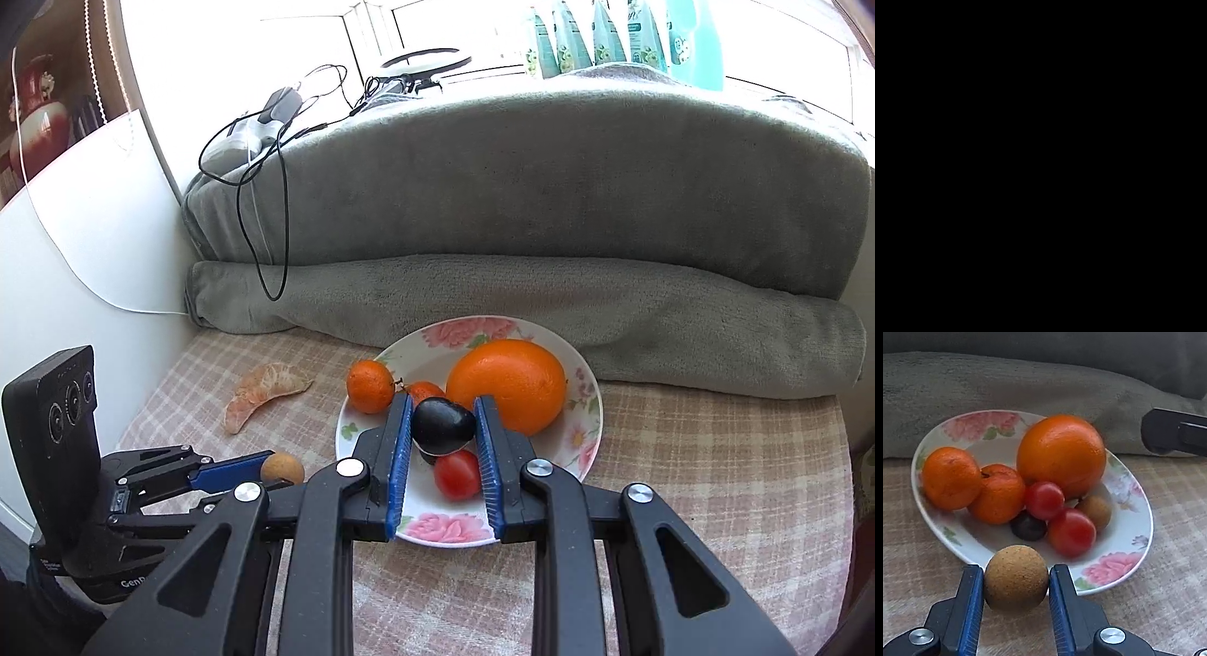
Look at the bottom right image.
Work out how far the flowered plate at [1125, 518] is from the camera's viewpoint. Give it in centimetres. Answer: 24.1 centimetres
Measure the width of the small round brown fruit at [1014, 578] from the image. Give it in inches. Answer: 0.9 inches
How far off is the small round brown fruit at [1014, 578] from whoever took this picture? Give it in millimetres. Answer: 113 millimetres
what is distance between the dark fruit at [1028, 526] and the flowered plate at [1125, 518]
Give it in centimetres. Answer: 8.0 centimetres
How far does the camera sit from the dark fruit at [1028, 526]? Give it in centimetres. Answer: 21.4 centimetres
